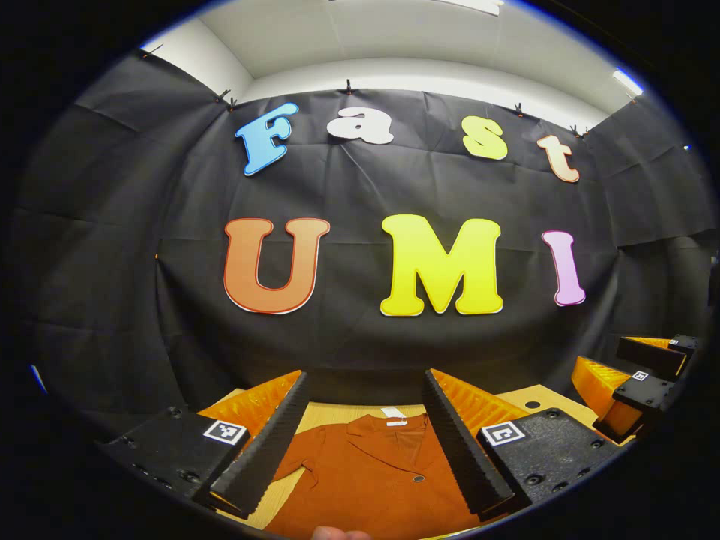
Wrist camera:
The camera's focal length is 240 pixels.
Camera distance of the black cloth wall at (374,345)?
0.581 meters.
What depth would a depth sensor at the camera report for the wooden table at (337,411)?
0.573 meters.
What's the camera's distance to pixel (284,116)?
0.702 meters.
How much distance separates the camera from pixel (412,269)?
0.595 meters.
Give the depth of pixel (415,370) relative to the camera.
0.579 meters.
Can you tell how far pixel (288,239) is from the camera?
0.635 meters.
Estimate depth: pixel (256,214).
0.655 meters.
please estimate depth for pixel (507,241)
0.592 meters.
